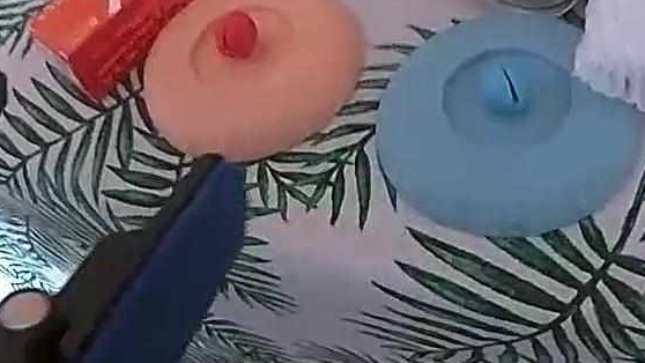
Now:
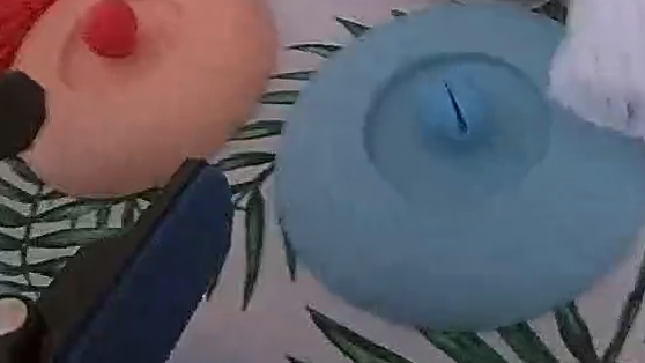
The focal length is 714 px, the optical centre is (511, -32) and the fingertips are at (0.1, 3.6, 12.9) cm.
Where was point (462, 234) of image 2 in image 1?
[515, 170]
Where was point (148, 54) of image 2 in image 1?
[267, 55]
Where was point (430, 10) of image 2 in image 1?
[481, 18]
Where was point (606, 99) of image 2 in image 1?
[611, 77]
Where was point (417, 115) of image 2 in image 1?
[480, 92]
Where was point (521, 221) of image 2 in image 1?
[554, 161]
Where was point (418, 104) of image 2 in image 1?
[481, 84]
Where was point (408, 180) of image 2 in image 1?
[477, 137]
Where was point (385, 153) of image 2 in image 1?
[458, 119]
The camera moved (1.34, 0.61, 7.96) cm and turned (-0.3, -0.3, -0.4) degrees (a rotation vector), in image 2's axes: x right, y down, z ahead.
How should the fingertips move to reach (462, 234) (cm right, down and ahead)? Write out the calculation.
In image 1: (515, 170)
Lens distortion: too large to triangulate
Depth: about 15.5 cm
Right of the camera: about -1.1 cm
Down from the camera: about 6.1 cm
From the fingertips = (right, down, depth) - fingertips = (-1.1, 6.1, 15.5) - (0.1, 3.6, 12.9) = (-1.2, 2.5, 2.6) cm
Is that point where the fingertips would close? no
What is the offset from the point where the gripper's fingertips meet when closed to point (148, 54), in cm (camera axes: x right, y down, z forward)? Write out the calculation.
In image 1: (267, 55)
Lens distortion: too large to triangulate
Depth: about 19.6 cm
Right of the camera: about -11.1 cm
Down from the camera: about 2.6 cm
From the fingertips = (right, down, depth) - fingertips = (-11.1, 2.6, 19.6) - (0.1, 3.6, 12.9) = (-11.2, -1.0, 6.7) cm
Is that point where the fingertips would close? no
